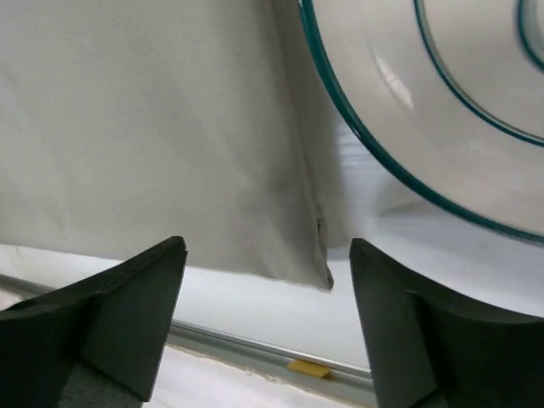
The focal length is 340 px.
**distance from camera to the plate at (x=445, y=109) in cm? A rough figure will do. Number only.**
11

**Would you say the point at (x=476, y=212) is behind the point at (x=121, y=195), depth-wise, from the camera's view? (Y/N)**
N.

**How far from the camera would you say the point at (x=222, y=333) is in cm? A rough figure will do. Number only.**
31

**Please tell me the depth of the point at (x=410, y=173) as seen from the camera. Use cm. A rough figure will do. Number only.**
12

